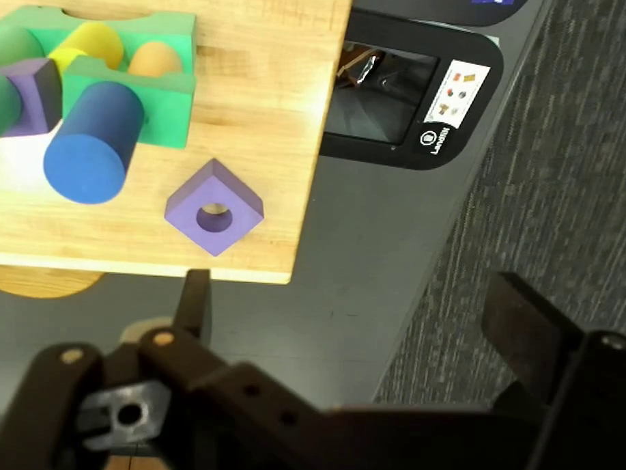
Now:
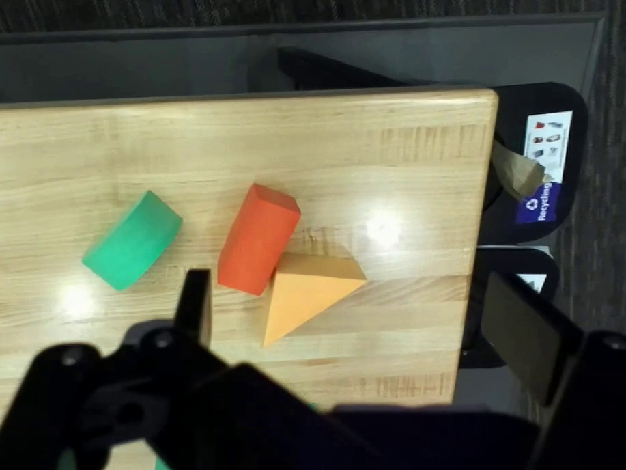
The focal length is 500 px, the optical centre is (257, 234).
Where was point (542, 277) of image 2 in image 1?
[485, 69]
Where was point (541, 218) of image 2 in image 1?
out of view
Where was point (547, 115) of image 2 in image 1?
out of view
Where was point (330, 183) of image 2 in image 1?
out of view
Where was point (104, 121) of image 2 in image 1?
out of view
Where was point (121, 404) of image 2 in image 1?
on the gripper
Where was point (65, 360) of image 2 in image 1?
on the gripper
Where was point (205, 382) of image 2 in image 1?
on the gripper
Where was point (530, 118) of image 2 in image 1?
out of view
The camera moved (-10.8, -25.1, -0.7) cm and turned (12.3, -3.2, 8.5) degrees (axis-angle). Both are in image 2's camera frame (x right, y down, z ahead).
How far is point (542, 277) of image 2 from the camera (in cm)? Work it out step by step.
Same point in image 1: (485, 69)
Lens distortion: small
With the camera's turn undone = (485, 69) rotated by (-12.3, 3.2, -8.5) degrees = (488, 146)
Shift in y = 146 − 277 = -131 px
Pixels from centre = 146 − 234 = -88 px
Depth = (focal length × move down − pixels from centre × move ahead) / shift = (500 × (-25.1) − (-88) × (-0.7)) / (-131) = (-12550 − 61.6) / (-131) = -12611.6 / (-131) = 96.3 cm
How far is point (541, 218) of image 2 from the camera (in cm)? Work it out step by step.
Same point in image 1: out of view, so can't triangulate
Depth ≈ 93.7 cm
